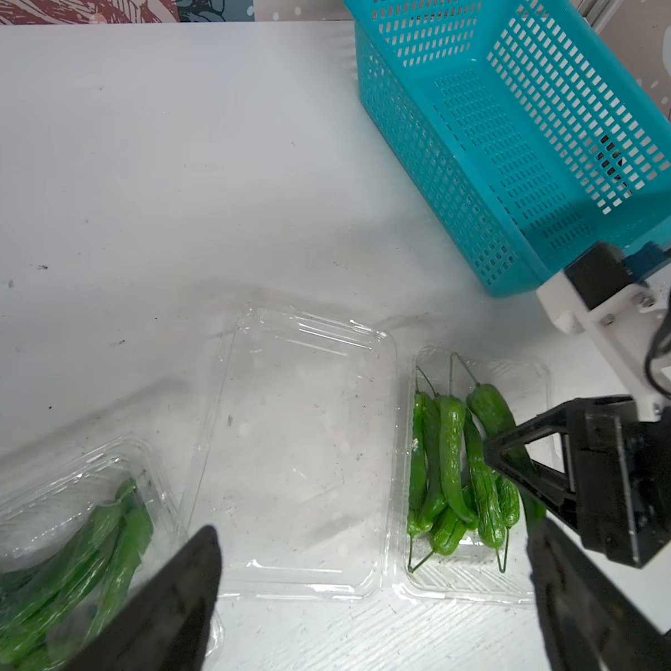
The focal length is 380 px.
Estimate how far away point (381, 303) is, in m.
0.37
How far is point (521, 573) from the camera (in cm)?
31.7
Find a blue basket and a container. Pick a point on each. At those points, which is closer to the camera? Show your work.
Blue basket: at (547, 161), depth ≈ 47.6 cm
Container: at (293, 459), depth ≈ 30.4 cm
Comparison: 30.4 < 47.6
Closer: container
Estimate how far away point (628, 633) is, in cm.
6.2
